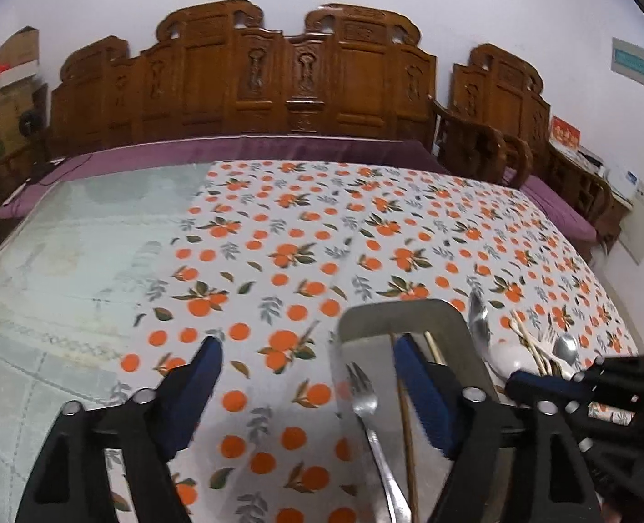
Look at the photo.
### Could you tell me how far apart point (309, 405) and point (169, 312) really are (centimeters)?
Around 17.9 centimeters.

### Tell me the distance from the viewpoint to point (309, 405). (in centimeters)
Around 21.7 centimeters.

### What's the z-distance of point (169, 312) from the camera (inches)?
Around 10.7 inches.

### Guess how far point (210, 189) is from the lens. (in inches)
Around 18.8 inches.

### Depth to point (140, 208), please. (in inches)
Around 16.9 inches.

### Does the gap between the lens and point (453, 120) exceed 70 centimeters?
Yes.

